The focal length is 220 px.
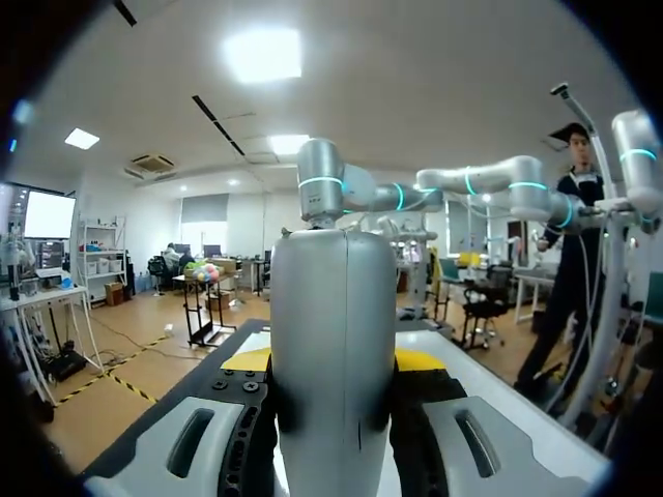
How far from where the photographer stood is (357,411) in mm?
68

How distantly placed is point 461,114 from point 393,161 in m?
1.778

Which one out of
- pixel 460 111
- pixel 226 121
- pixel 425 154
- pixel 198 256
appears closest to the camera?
pixel 460 111

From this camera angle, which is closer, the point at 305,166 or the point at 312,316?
the point at 312,316

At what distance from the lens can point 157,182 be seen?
129.99 inches

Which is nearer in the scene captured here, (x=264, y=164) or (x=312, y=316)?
(x=312, y=316)

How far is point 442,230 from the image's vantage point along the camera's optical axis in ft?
15.832

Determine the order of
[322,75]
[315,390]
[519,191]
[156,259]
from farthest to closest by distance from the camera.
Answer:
[156,259]
[322,75]
[519,191]
[315,390]

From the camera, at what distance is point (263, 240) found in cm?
472.3

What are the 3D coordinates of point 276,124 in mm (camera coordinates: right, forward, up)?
(-783, 2388, 1696)

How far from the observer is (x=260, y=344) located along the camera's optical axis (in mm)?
551

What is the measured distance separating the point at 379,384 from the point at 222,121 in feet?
9.827

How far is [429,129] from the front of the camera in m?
2.382

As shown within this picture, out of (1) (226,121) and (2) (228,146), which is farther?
(2) (228,146)

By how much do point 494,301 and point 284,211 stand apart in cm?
433.1

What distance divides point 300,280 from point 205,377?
0.456 meters

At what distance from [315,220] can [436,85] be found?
2.140 metres

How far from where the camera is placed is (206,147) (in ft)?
8.754

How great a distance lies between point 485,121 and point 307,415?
307.7cm

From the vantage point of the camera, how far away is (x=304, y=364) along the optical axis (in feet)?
0.232

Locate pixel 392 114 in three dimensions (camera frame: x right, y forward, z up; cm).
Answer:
(65.5, 215.5, 168.5)

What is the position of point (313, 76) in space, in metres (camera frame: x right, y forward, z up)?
(-0.217, 1.513, 1.665)

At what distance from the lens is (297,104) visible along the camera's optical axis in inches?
77.48
